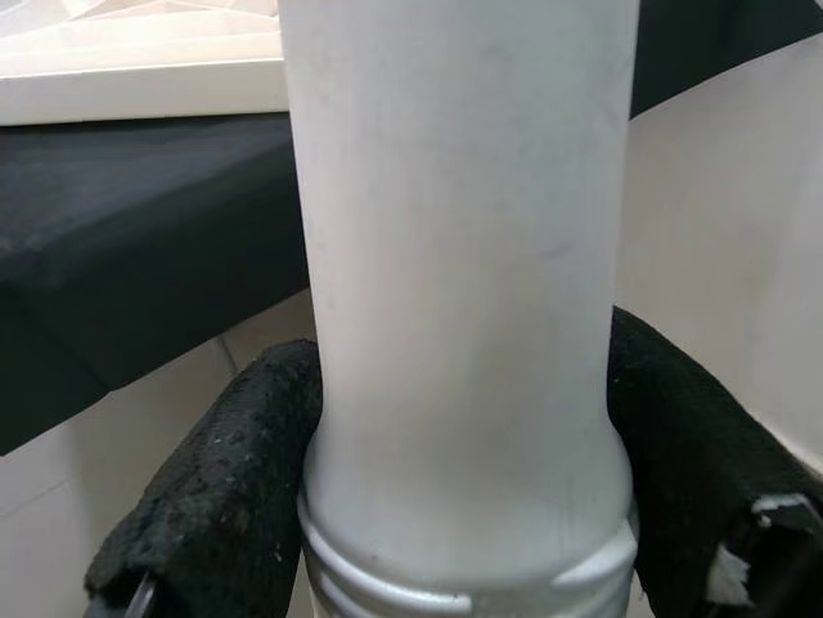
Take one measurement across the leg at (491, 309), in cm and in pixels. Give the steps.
Real size ≈ 3.6 cm
Opposite edges: (314, 309), (612, 309)
Apparent size = 612 − 314 = 298 px
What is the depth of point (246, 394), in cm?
7.2
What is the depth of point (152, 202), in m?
0.317
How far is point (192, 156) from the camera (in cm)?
33.4
